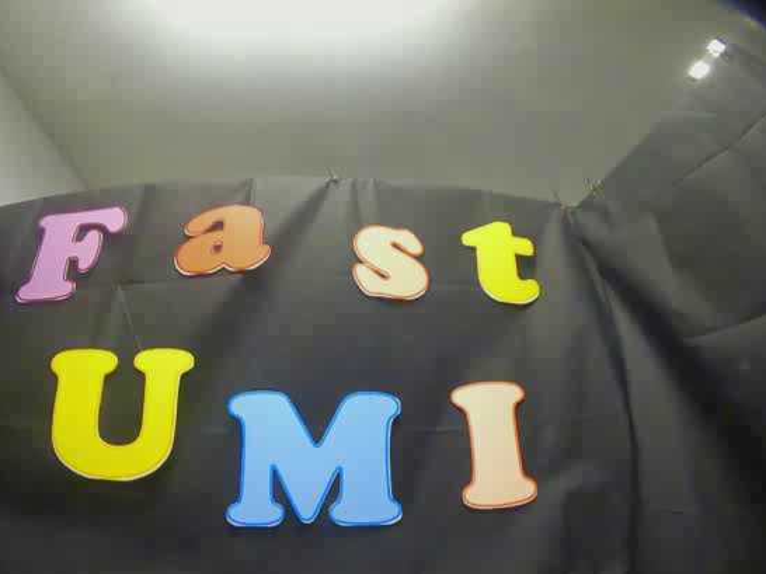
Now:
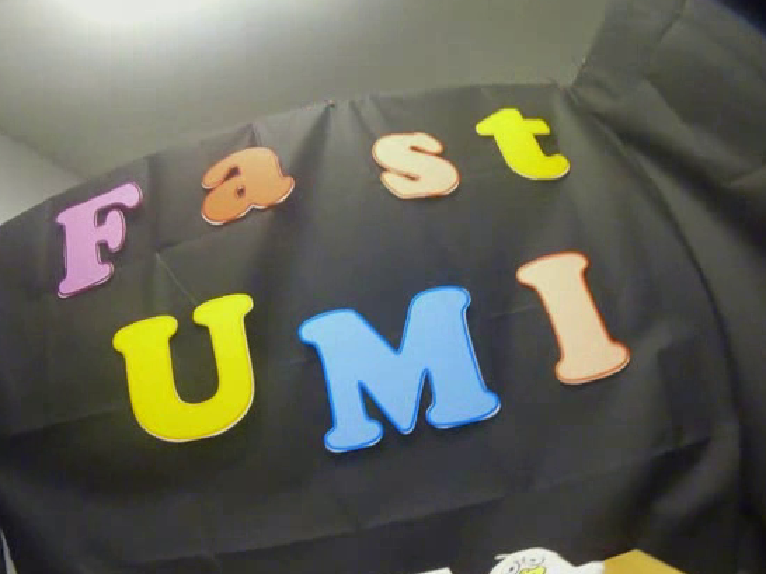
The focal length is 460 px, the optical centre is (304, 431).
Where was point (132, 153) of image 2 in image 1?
[135, 176]
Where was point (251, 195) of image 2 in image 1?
[226, 254]
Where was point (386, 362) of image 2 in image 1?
[303, 452]
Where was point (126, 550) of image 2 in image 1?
[12, 567]
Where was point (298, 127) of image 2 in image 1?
[294, 195]
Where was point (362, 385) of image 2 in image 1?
[275, 468]
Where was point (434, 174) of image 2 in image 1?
[404, 276]
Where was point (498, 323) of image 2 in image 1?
[421, 437]
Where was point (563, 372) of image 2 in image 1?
[469, 496]
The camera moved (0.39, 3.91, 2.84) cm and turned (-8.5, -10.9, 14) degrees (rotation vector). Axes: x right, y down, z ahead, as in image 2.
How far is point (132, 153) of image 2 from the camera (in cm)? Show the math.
Match in image 1: (135, 176)
Lens distortion: too large to triangulate
Depth by eye ~ 250.7 cm
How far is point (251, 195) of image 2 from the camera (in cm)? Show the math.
Match in image 1: (226, 254)
Lens distortion: too large to triangulate
Depth by eye ~ 98.3 cm
